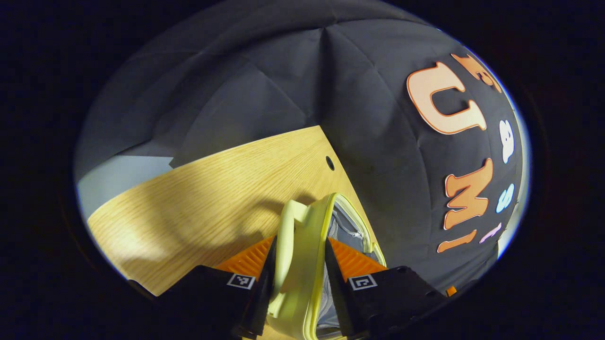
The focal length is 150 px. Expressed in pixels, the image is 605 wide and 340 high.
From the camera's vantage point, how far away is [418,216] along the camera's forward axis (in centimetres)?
55.9

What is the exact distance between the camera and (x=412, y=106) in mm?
406

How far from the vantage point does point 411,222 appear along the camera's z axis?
1.932ft

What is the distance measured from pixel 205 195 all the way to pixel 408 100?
65.8 centimetres

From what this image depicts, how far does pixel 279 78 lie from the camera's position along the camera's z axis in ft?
1.695

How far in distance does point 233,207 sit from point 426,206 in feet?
2.507

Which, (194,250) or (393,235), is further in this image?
(393,235)

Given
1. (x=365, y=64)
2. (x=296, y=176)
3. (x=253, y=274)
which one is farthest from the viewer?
(x=365, y=64)

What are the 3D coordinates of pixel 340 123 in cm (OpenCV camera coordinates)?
(15.6, -22.9, 58.4)

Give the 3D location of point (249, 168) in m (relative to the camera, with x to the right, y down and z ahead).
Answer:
(-0.081, -0.007, 0.219)

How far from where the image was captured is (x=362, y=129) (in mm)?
550

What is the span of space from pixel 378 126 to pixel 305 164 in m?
0.367

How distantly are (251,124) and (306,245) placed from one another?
26.38 inches

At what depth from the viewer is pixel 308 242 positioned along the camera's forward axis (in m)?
0.133

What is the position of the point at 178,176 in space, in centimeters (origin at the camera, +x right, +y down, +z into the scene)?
(-13.2, 0.5, 12.1)

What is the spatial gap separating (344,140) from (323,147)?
125mm

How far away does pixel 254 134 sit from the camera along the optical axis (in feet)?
2.255

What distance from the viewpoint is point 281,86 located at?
53.9cm

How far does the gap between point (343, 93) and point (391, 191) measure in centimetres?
52.2

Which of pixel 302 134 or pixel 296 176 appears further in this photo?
pixel 302 134

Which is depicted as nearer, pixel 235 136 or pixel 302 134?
pixel 302 134

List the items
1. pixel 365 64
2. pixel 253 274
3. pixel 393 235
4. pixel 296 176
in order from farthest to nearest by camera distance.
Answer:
pixel 393 235 → pixel 365 64 → pixel 296 176 → pixel 253 274

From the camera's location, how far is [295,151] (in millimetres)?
368
